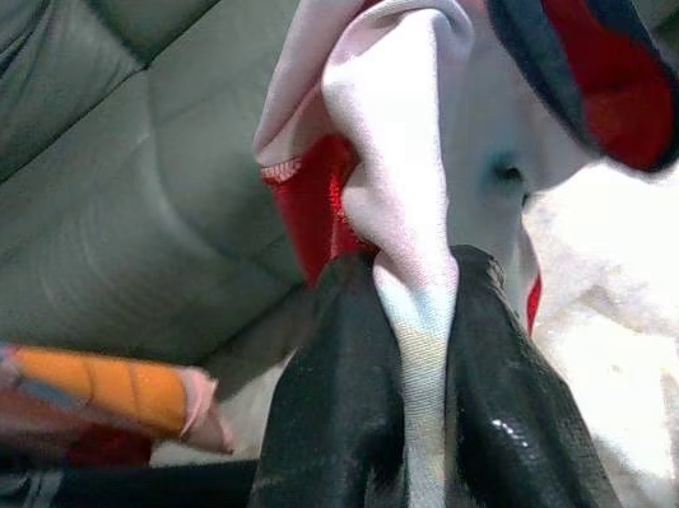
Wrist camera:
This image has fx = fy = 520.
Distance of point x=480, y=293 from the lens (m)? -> 0.069
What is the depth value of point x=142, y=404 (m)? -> 0.573
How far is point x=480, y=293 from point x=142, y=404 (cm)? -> 57.8
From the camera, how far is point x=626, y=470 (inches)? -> 26.6
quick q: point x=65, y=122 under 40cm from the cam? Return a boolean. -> False
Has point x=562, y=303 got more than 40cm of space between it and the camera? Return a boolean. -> True
